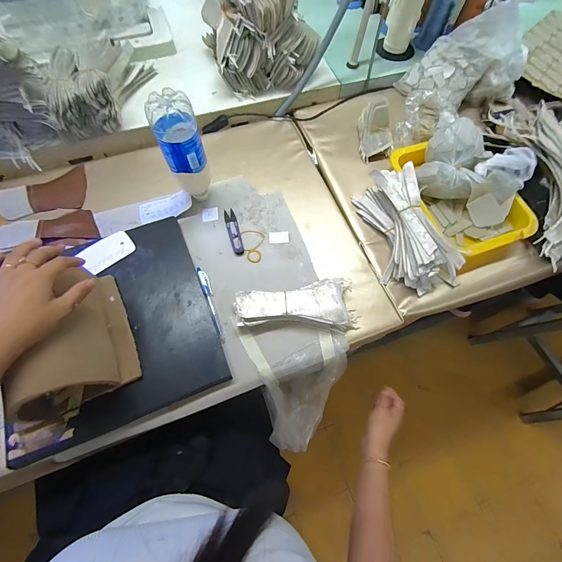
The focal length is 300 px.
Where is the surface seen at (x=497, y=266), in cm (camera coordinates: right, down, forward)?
(40.3, -2.7, 56.1)

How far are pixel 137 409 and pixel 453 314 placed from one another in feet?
4.01

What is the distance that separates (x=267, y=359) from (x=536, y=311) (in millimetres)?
1256

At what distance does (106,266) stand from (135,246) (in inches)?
2.26

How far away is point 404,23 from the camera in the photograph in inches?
26.64

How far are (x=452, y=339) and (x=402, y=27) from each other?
1.08m

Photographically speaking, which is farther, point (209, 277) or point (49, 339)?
point (209, 277)

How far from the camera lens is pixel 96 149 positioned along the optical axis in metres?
0.63

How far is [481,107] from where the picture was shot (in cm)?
70.4

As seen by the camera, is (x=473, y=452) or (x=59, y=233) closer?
(x=59, y=233)

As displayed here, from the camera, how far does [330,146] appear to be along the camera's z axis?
65.6 cm

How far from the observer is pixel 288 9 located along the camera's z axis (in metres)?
0.55

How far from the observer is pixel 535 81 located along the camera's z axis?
68.6cm

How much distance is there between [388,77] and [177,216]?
59.3 centimetres

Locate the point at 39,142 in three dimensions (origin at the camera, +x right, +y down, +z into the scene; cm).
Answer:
(-47.2, -27.2, 59.0)

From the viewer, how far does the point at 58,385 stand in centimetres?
33.9

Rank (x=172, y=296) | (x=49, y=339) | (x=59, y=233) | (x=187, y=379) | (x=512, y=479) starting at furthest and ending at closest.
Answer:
(x=512, y=479), (x=59, y=233), (x=172, y=296), (x=187, y=379), (x=49, y=339)

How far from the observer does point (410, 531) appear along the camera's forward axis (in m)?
1.09

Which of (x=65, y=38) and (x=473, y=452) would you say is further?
(x=473, y=452)

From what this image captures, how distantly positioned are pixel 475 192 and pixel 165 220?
565 mm

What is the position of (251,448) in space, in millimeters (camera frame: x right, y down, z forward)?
(-49, 276, 497)

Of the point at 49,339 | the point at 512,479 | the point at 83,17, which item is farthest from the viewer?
the point at 512,479

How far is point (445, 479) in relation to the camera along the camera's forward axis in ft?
3.67
